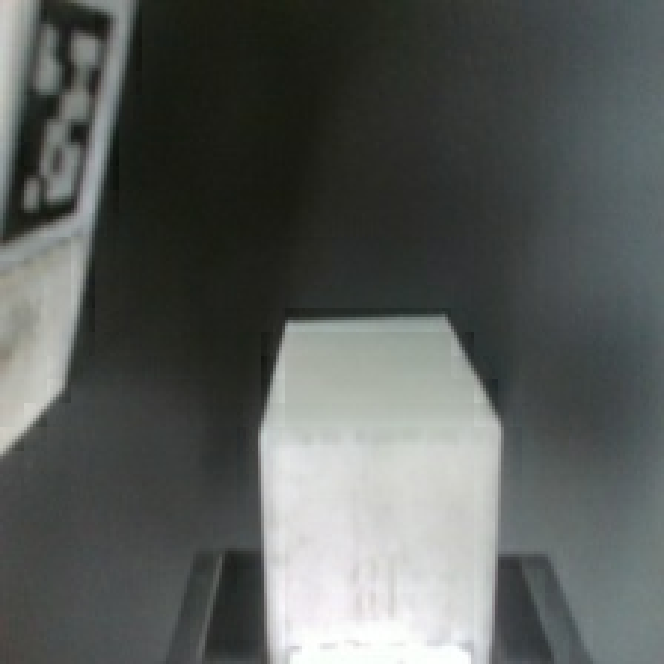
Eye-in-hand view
For this image, determine the depth of pixel 330,309.
~9.0 centimetres
For this image, determine the depth of pixel 28,576.
~9.9 centimetres
For this image, determine the depth of pixel 286,105.
~8.5 centimetres
